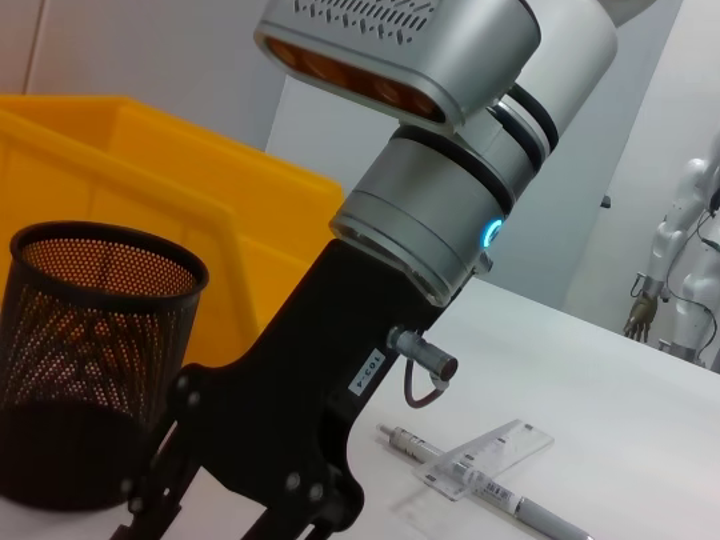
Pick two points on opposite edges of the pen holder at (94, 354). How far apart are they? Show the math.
True size ≈ 13.0 cm
Edges: (73, 511), (114, 226)
Apparent size = √((114 - 73)² + (511 - 226)²) = 288 px
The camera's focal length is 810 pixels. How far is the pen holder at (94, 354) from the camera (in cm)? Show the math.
Depth = focal length · true size / apparent size = 810 · 13.0 / 288 = 36.6 cm
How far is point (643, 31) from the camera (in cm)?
91.6
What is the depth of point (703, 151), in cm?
260.8
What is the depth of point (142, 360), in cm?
34.6
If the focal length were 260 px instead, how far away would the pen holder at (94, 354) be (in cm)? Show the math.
Depth = focal length · true size / apparent size = 260 · 13.0 / 288 = 11.7 cm
